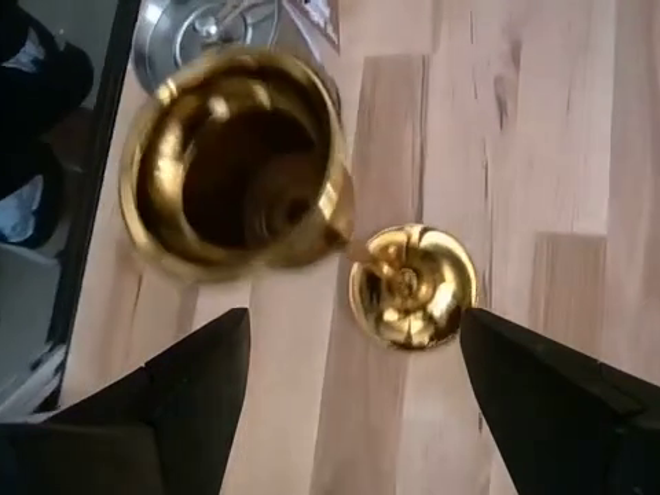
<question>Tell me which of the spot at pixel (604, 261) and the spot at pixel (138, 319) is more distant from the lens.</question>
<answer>spot at pixel (138, 319)</answer>
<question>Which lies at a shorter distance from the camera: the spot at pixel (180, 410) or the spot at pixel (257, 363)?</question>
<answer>spot at pixel (180, 410)</answer>
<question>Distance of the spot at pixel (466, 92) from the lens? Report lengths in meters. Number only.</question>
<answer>0.252</answer>
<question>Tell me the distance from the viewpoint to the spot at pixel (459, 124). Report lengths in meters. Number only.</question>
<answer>0.251</answer>
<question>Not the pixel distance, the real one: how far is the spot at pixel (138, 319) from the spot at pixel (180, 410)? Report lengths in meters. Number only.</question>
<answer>0.254</answer>
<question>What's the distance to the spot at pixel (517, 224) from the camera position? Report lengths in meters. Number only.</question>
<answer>0.232</answer>
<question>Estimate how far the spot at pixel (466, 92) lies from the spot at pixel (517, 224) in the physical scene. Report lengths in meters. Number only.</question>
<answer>0.080</answer>
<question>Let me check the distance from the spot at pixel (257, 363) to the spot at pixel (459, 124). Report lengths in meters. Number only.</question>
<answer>0.184</answer>
